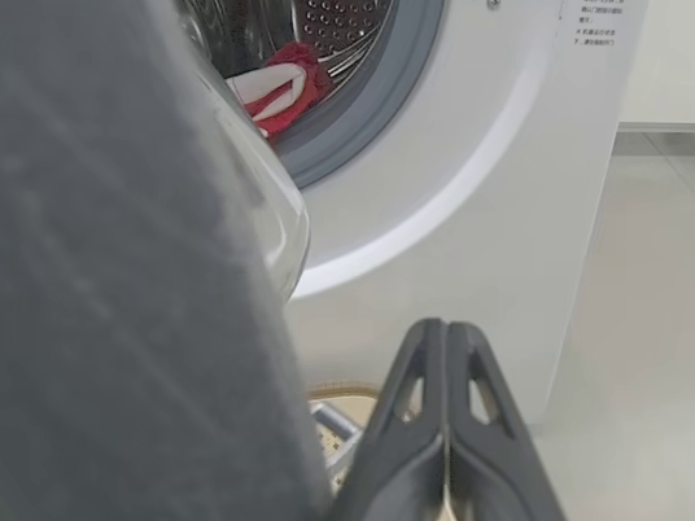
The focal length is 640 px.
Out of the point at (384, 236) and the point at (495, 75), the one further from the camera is the point at (384, 236).
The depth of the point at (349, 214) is 17.6 inches.
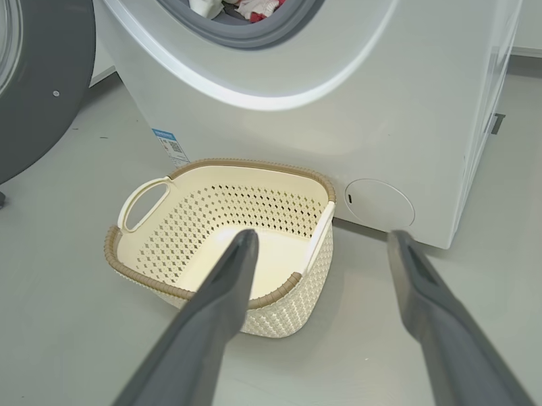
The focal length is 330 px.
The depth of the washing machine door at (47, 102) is 17.5 inches.
